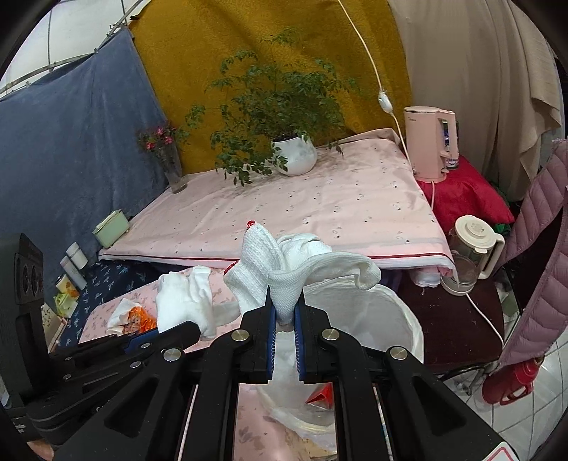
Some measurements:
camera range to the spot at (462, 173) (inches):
22.2
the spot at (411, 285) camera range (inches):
24.0
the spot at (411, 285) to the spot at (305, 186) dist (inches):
18.4
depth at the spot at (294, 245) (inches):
5.3
